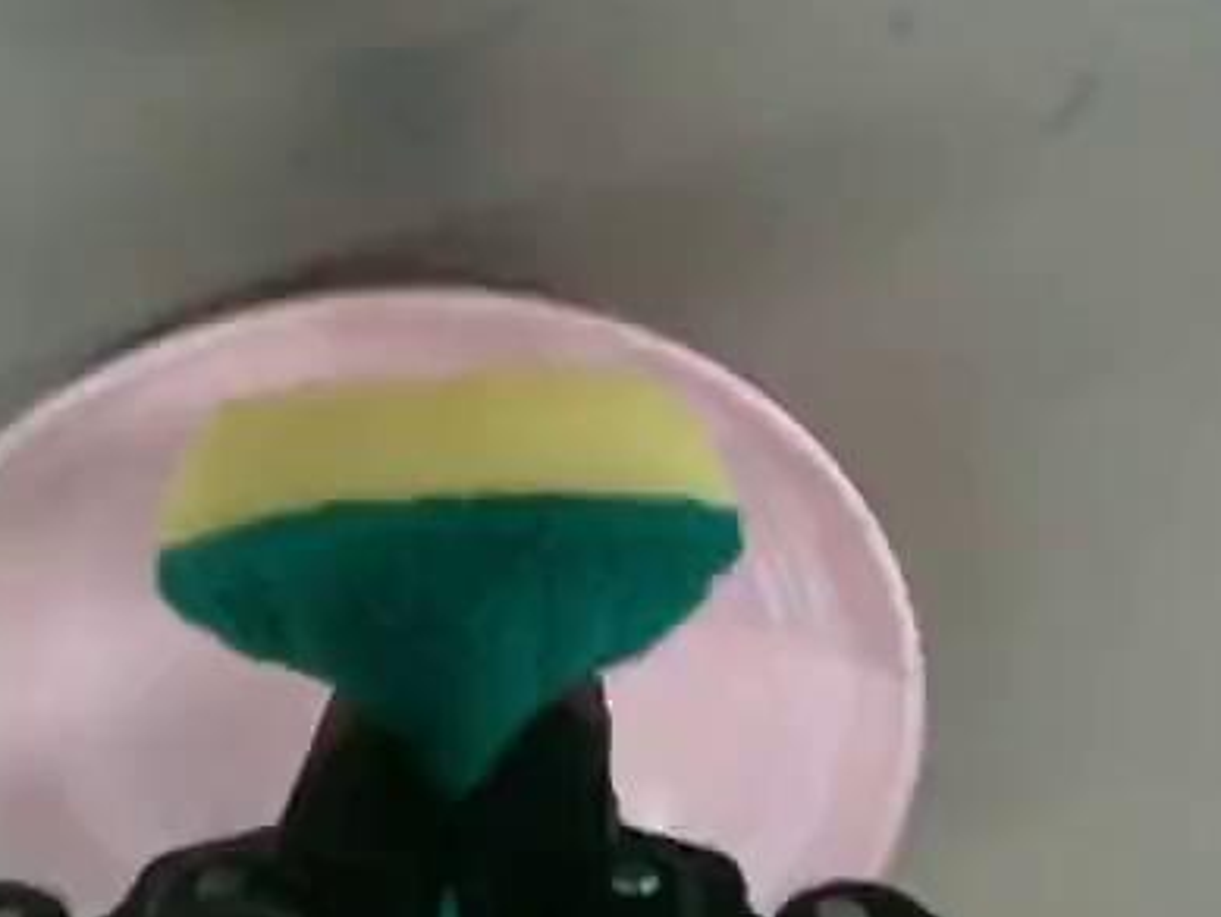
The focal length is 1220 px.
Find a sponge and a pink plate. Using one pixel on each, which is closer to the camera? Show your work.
Sponge: pixel (462, 544), depth ≈ 13.2 cm
Pink plate: pixel (23, 717), depth ≈ 22.0 cm
Compare the depths: 13.2 < 22.0
Closer: sponge
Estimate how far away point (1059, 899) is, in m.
0.294
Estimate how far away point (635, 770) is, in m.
0.249
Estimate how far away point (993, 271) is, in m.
0.229
